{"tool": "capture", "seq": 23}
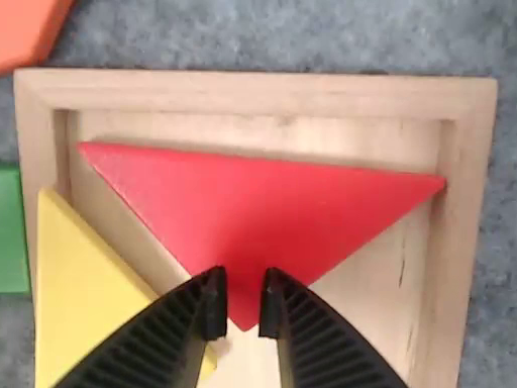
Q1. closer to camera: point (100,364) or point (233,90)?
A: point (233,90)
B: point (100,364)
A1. B

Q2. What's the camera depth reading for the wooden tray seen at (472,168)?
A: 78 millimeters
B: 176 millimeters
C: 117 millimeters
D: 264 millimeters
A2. C

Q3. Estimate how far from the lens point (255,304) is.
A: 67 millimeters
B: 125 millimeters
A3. B

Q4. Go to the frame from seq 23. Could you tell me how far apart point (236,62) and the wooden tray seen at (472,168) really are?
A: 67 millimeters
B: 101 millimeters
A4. A

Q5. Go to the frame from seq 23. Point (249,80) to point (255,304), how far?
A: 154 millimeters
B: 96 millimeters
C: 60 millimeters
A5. C

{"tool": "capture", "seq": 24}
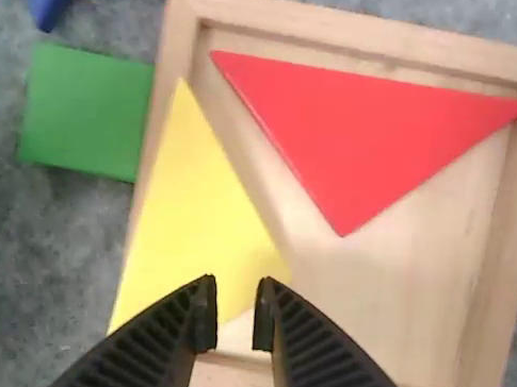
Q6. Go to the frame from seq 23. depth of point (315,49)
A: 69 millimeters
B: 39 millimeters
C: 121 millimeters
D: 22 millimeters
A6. C

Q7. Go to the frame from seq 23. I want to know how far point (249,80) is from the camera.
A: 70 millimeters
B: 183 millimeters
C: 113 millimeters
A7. C

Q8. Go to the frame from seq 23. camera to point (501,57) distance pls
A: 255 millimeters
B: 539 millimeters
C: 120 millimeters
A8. C

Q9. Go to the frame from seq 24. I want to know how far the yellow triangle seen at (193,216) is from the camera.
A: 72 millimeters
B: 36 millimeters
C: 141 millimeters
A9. C

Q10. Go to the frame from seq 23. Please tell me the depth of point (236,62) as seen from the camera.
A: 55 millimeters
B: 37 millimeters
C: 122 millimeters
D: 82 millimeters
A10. C

